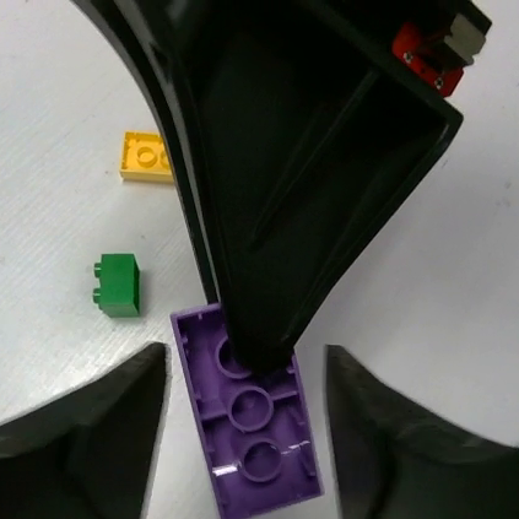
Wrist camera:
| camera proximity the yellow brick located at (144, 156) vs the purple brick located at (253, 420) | the purple brick |
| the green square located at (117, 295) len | 3.8 centimetres |
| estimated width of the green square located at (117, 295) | 2.2 centimetres |
